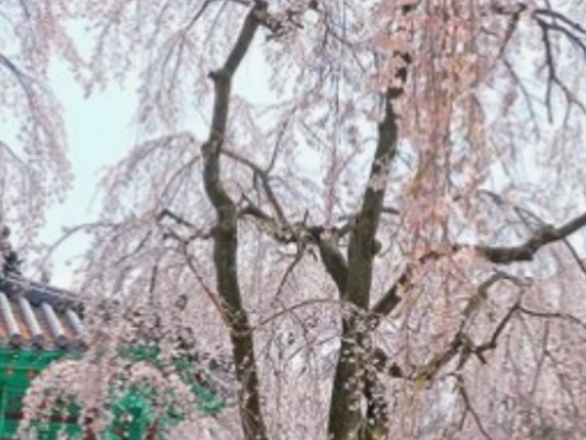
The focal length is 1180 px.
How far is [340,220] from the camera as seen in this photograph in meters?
10.2

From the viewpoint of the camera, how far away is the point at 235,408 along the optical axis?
36.9 feet

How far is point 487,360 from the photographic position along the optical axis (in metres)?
10.4

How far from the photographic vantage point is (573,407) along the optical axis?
1058 centimetres

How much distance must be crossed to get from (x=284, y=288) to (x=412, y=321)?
156 inches

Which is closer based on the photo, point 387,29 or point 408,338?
point 387,29

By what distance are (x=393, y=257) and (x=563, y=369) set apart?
6.11ft

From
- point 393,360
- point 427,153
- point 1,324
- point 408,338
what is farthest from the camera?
point 1,324

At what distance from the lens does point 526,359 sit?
1119 centimetres

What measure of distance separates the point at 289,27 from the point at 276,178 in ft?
14.3

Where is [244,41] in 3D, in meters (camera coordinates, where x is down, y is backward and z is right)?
(-1.57, -10.34, -0.42)

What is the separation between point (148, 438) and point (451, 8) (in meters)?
10.9

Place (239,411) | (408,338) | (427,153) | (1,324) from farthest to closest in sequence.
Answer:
1. (1,324)
2. (239,411)
3. (408,338)
4. (427,153)

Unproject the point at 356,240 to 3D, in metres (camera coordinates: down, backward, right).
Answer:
(0.18, -10.13, 0.55)

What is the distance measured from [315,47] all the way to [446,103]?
425 centimetres

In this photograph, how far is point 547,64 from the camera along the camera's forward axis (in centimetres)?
1040

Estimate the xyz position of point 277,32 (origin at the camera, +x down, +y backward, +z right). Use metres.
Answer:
(-1.36, -8.56, -0.11)

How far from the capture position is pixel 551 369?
10.7 meters

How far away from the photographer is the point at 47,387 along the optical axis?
10.4m

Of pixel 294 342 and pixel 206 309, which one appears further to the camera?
pixel 206 309

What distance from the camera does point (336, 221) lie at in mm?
9791

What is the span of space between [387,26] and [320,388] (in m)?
7.53
